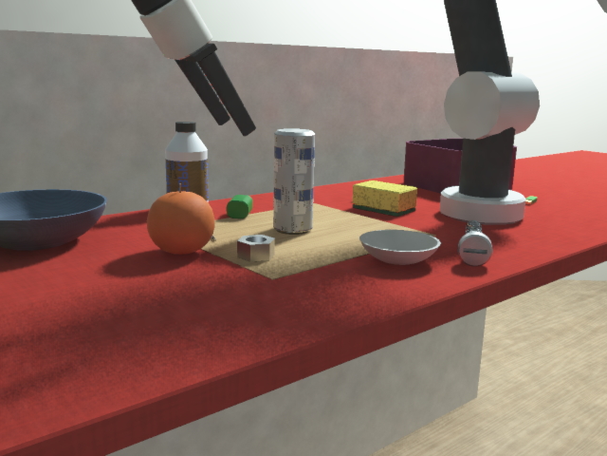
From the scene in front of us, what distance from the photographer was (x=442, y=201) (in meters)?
0.925

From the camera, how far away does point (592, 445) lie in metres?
1.936

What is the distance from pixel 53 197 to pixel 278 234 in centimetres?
30.6

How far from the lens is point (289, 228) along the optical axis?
31.26 inches

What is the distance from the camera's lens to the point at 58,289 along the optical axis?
1.944 feet

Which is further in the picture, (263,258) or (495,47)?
(495,47)

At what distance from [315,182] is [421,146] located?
16.18 inches

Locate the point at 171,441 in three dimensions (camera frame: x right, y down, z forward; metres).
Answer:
(-0.299, 0.482, 1.373)

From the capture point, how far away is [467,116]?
0.868 m

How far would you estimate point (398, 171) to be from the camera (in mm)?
1669

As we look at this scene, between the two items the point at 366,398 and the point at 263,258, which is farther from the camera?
the point at 366,398

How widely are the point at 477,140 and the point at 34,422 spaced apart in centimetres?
70.1

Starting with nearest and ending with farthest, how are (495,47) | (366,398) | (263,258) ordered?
(263,258)
(495,47)
(366,398)

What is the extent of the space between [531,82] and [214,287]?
0.579m

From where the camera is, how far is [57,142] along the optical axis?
1.075 m

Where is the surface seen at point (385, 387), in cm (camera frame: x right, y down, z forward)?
(24.9, 48.3, 184.0)

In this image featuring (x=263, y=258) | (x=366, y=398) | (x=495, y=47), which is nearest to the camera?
(x=263, y=258)

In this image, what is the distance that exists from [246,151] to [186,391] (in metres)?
0.960

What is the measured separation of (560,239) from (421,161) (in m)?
0.367

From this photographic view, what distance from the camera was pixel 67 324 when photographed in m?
0.514

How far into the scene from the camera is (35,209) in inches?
31.64

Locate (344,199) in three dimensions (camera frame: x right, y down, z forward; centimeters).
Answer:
(7.0, -4.9, 103.0)
